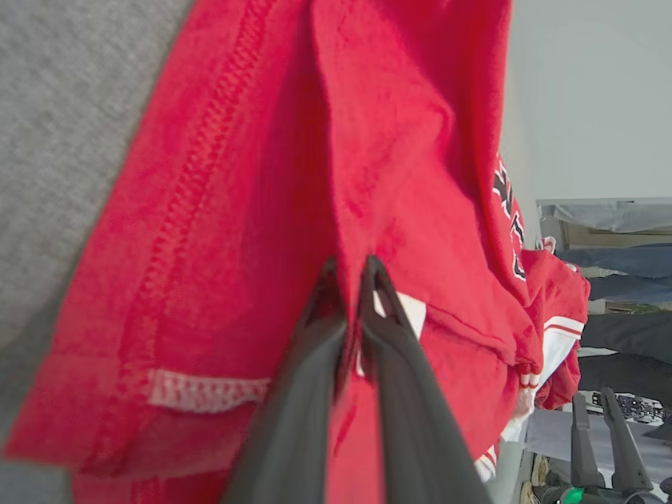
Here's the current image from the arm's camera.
<question>Measure the straight-line distance from the surface at 654,116 to the surface at 33,345. A rough figure will do.</question>
<answer>About 0.85 meters</answer>
<question>From where the camera stands, is the surface at 33,345 or the surface at 377,35 closer?</question>
<answer>The surface at 33,345</answer>
<question>If you measured straight from the surface at 116,164 to the surface at 587,18 with a ruler, what would you get? A rough figure will do.</question>
<answer>About 0.74 meters</answer>
